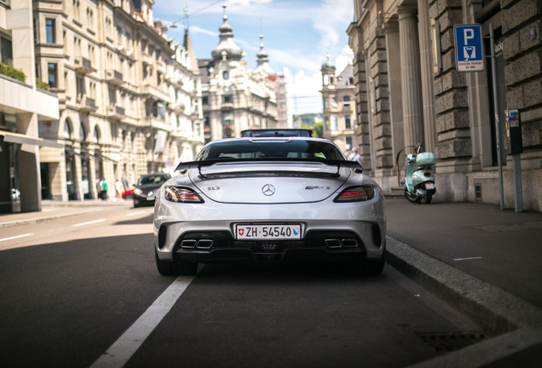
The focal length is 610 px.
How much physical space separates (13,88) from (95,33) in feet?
94.8

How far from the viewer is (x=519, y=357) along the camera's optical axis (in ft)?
9.81

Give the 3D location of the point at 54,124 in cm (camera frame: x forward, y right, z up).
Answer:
(4184, -1483, 407)

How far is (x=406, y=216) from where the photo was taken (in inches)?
449

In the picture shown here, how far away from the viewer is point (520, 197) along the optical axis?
10469 mm

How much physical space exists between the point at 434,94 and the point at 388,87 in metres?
5.68

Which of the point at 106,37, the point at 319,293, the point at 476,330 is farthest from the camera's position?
the point at 106,37

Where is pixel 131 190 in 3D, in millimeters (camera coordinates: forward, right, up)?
(45062, -10302, -473)

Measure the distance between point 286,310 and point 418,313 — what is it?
3.13 feet

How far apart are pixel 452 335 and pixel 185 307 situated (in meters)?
2.00

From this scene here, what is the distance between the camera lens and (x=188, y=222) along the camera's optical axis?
5.34 metres

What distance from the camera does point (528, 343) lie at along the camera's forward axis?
3.13m

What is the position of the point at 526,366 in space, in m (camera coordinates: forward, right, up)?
(2.93, 1.23, -0.88)

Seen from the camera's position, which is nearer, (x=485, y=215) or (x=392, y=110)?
(x=485, y=215)

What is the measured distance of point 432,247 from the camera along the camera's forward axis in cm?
696

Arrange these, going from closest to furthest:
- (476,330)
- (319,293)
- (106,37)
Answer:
(476,330)
(319,293)
(106,37)

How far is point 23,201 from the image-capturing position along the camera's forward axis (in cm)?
2603

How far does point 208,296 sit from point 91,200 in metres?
43.3

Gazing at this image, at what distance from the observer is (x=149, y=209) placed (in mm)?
24109

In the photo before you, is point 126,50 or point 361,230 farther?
point 126,50

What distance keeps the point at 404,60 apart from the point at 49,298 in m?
16.0

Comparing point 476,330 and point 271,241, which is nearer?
point 476,330

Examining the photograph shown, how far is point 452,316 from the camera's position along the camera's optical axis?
4270 mm
